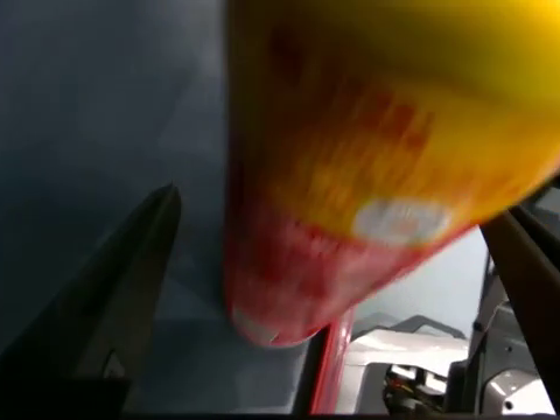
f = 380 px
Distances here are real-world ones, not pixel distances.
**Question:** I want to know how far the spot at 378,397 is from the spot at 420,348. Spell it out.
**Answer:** one hundred fifty-six millimetres

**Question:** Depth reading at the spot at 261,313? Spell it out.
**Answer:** one hundred fifty-eight millimetres

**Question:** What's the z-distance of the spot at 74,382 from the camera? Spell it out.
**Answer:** sixty-seven millimetres

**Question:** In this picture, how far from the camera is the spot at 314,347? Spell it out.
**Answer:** two hundred ten millimetres

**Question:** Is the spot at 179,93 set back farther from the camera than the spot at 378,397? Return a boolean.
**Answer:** false

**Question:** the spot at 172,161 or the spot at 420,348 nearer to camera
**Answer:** the spot at 172,161

